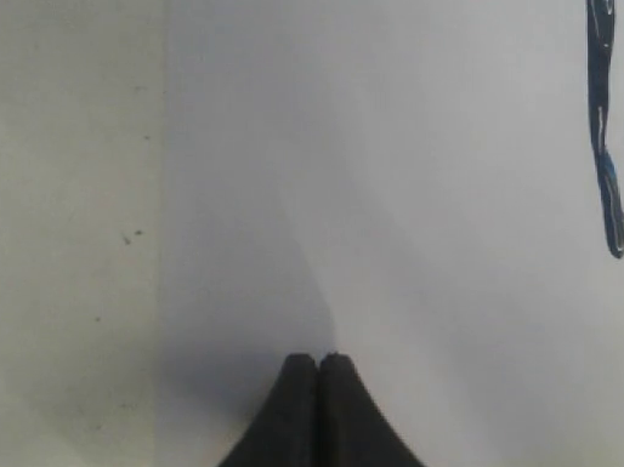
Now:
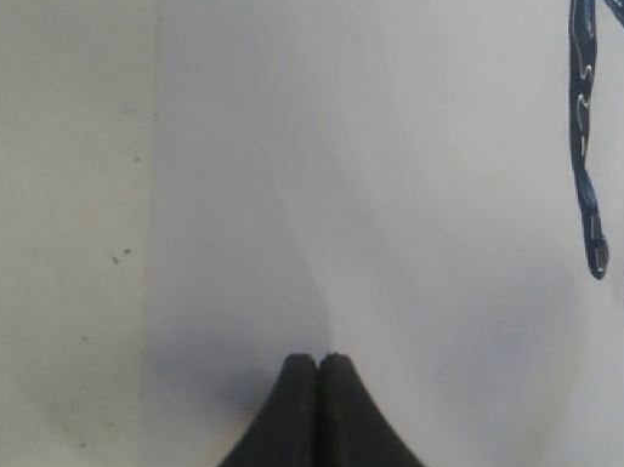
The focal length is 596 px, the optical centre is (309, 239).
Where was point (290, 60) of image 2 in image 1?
[301, 35]
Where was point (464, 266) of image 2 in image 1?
[480, 246]
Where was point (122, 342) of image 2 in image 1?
[135, 324]
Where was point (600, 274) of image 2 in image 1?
[620, 254]
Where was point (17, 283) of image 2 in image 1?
[29, 265]
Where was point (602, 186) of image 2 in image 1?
[622, 162]
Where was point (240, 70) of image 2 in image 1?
[250, 47]
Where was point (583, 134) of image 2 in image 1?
[602, 109]
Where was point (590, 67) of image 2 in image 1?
[608, 40]
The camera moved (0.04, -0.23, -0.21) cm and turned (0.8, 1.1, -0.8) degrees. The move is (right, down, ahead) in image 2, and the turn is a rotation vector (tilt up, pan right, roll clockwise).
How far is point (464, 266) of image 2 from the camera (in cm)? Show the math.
Same point in image 1: (480, 246)
Lens distortion: small
Corrected for the turn = (480, 246) rotated by (-0.8, -1.1, 0.8) degrees = (468, 257)
Disparity in y = 257 - 266 = -9 px, too small to triangulate
Estimated depth: about 14.7 cm
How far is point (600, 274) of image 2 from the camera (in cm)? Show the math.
Same point in image 1: (620, 254)
Lens distortion: small
Corrected for the turn = (620, 254) rotated by (-0.8, -1.1, 0.8) degrees = (605, 266)
Disparity in y = 266 - 274 = -8 px, too small to triangulate
Estimated depth: about 16.7 cm
